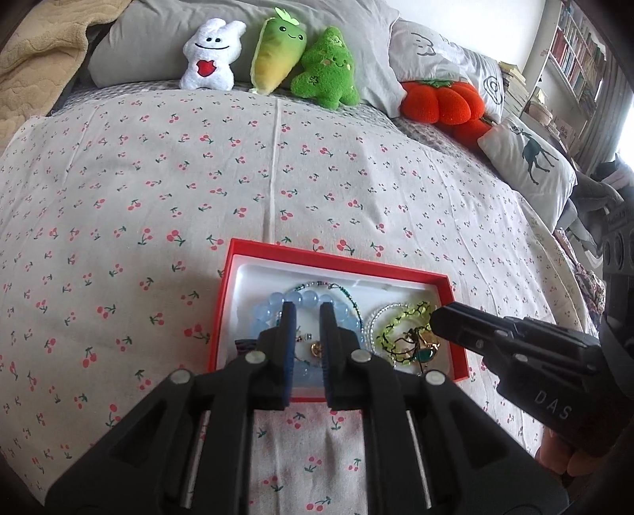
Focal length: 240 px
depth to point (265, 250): 152 mm.
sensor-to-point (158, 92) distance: 274 mm.
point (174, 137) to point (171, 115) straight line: 47 mm.
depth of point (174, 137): 246 mm.
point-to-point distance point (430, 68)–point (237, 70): 643 mm.
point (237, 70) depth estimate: 397 mm.
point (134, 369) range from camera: 118 mm.
